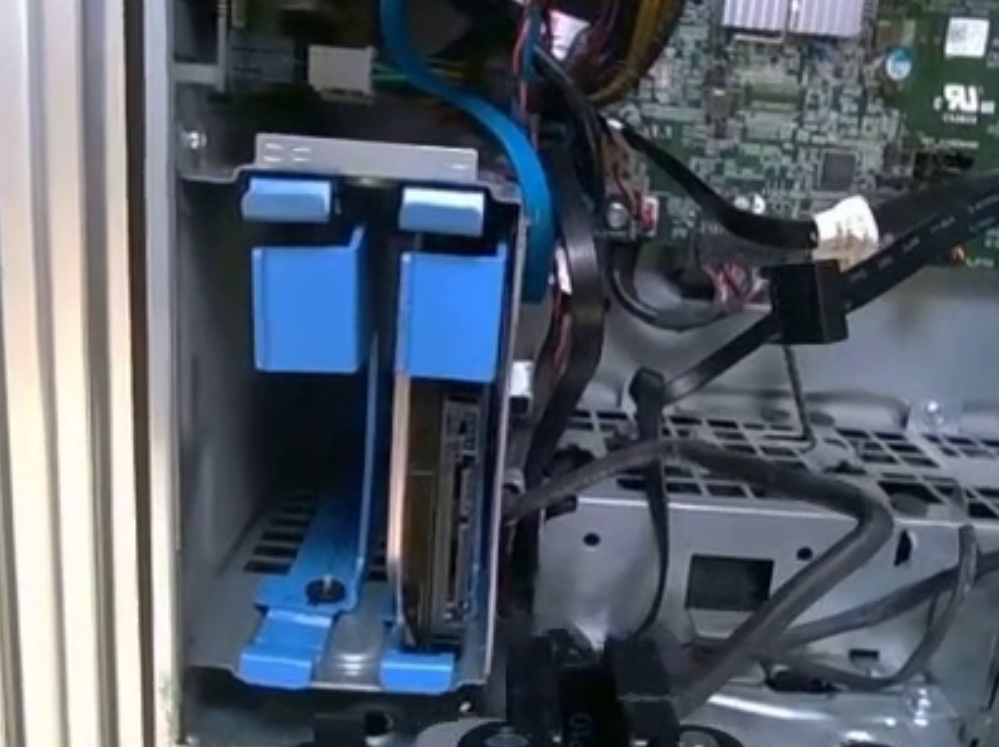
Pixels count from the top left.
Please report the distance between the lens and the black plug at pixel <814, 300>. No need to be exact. ~16 centimetres.
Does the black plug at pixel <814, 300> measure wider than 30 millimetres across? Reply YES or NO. NO.
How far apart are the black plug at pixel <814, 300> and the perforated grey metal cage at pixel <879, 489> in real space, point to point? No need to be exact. ~15 centimetres.
